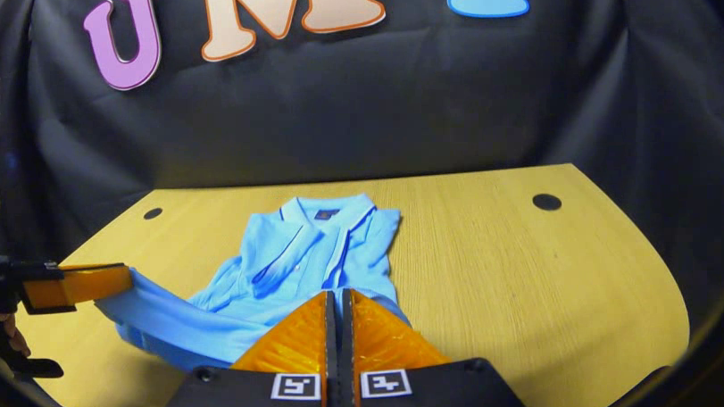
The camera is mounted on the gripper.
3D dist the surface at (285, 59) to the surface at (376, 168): 296 mm.
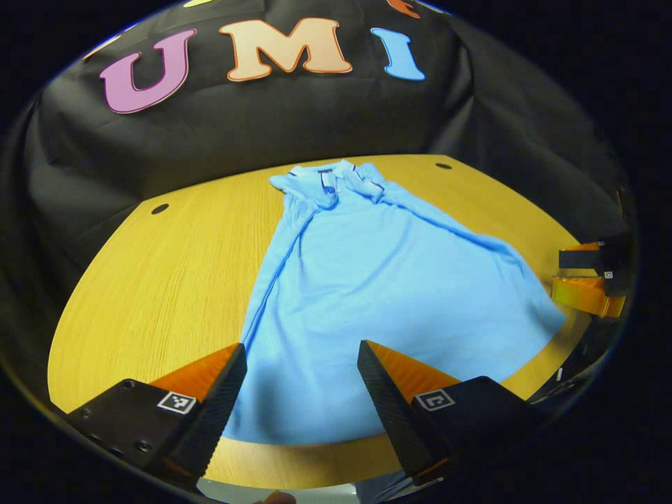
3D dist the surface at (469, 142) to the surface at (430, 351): 961 mm.
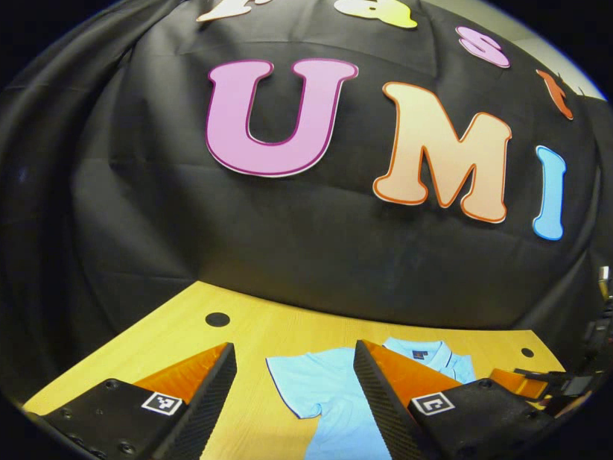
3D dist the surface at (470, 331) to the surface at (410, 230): 386 mm.
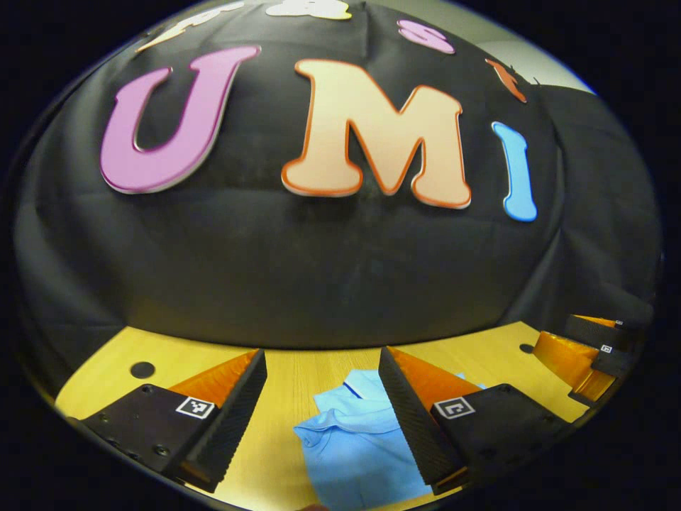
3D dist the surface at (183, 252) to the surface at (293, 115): 293 mm.
